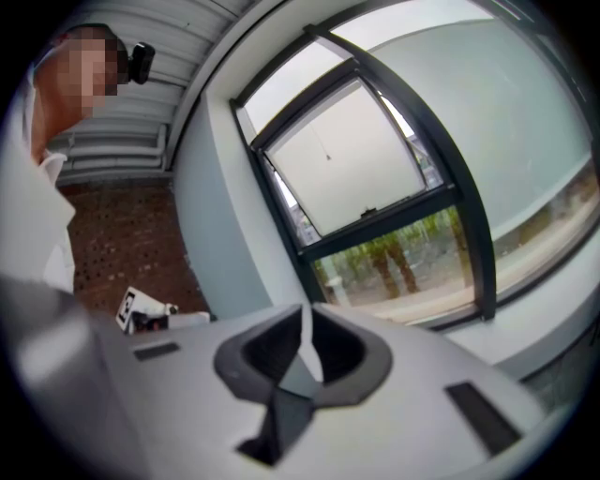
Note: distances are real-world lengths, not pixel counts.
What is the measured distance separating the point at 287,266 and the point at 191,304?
4.020 feet

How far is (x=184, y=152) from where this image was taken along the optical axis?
1.047 metres

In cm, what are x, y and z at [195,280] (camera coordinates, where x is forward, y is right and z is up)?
(128.5, -116.4, -48.2)

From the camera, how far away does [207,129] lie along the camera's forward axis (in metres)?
0.726

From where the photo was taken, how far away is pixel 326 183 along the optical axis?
3.056ft

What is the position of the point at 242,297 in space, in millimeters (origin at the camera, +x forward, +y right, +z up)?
(767, -359, -365)

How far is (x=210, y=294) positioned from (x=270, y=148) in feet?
4.436

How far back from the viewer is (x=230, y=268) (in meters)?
0.777

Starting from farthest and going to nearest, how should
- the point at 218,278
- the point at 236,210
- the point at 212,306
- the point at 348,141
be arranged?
the point at 212,306, the point at 218,278, the point at 348,141, the point at 236,210

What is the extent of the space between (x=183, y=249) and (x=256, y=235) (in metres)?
1.250

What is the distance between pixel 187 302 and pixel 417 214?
6.352ft

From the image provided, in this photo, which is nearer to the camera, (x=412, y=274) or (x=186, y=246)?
(x=412, y=274)

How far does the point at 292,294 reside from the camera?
75.0 centimetres

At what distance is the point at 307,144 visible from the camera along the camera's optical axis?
849mm

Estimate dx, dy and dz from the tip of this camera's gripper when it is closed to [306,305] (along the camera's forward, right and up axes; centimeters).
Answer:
(69.1, 2.8, -35.9)

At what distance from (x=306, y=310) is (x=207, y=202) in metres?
0.921

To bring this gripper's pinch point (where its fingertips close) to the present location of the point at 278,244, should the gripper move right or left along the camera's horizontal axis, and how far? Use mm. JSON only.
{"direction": "left", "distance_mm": 133}

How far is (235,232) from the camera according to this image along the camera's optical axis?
2.213 ft

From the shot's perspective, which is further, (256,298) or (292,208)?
(292,208)

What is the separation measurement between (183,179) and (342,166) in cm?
146.9

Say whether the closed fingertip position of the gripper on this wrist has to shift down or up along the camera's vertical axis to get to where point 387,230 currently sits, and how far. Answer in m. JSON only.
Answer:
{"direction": "up", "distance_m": 0.082}

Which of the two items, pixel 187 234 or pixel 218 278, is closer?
pixel 218 278

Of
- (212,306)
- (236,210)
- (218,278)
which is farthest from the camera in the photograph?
(212,306)

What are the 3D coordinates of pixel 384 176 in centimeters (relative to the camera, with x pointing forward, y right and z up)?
(77.1, 51.3, 37.3)

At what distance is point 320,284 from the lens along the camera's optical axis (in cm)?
92.3

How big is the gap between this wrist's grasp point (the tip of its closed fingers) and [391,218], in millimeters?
617

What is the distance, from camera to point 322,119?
737 millimetres
